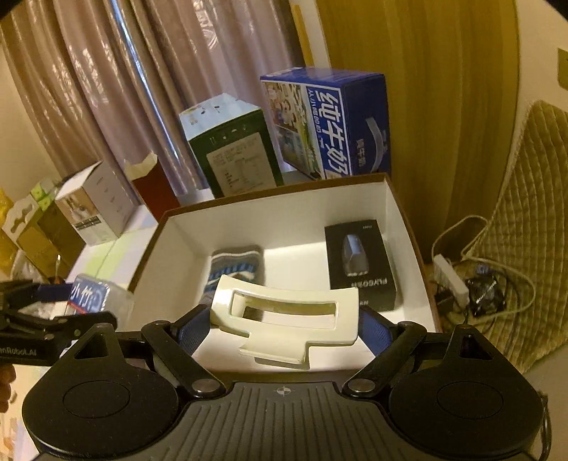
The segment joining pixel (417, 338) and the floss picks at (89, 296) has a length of 24 cm.
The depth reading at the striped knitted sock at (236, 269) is 39 cm.
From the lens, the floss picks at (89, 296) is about 18 cm away.
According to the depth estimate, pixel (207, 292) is 38 cm from the camera.
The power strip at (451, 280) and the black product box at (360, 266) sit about 40 cm from each other.
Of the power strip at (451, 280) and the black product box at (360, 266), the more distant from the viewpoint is the power strip.
